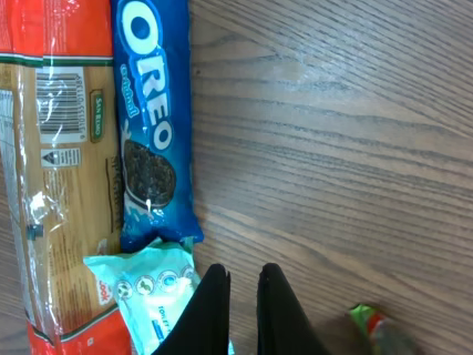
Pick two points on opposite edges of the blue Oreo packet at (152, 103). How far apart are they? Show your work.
Physical span ~ 4.4 cm
Edges: (118, 104), (189, 102)
Span in the image = sqrt((189 - 118)**2 + (104 - 102)**2) = 71 px
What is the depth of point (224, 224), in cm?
28.0
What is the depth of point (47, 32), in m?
0.19
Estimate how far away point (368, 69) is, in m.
0.25
